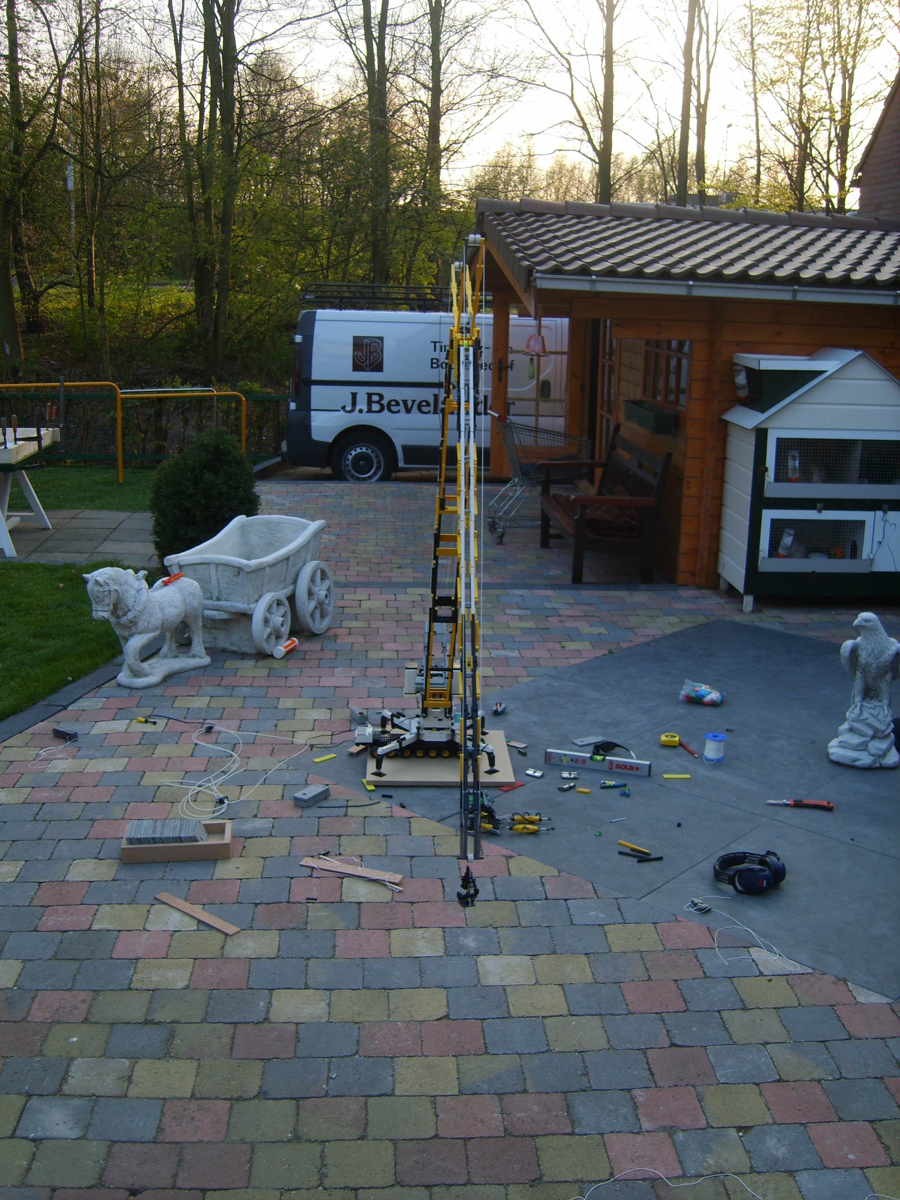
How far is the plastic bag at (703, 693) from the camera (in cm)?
542.6
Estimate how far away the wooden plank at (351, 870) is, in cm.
370.5
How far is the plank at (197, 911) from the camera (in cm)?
342.4
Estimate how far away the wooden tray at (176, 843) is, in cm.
384.4
